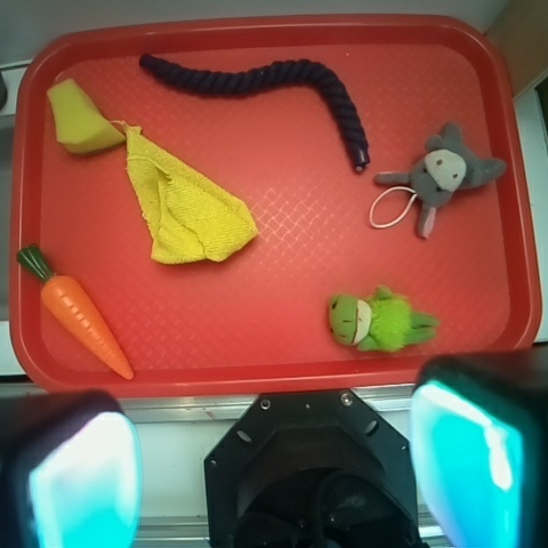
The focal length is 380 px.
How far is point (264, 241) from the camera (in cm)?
30.4
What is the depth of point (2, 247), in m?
0.305
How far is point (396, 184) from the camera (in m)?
0.307
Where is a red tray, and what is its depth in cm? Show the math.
Location: (274, 343)
Opposite edges: (11, 218), (526, 190)
Apparent size = √((526 - 11)² + (218 - 190)²) = 516 px
Real size ≈ 41.7 cm
Depth = focal length · real size / apparent size = 380 · 41.7 / 516 = 30.7 cm
